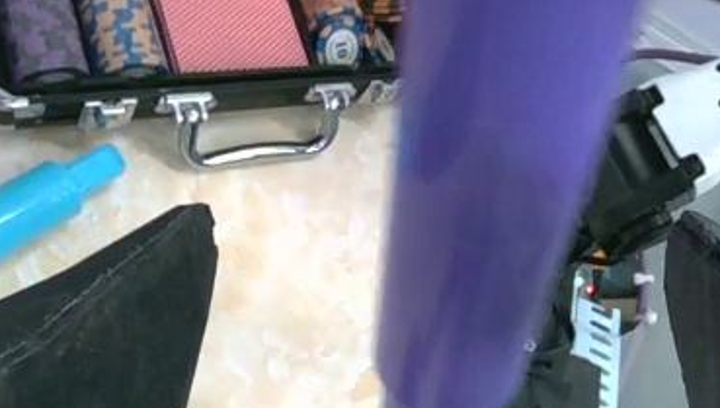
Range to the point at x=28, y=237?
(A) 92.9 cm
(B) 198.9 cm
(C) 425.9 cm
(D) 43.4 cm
(D)
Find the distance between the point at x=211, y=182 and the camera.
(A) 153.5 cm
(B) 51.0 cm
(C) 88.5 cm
(B)
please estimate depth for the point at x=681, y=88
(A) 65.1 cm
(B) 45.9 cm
(B)
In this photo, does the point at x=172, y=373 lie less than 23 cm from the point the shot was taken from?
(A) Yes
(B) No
(A)
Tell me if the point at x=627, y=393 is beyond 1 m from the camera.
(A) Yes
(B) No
(B)
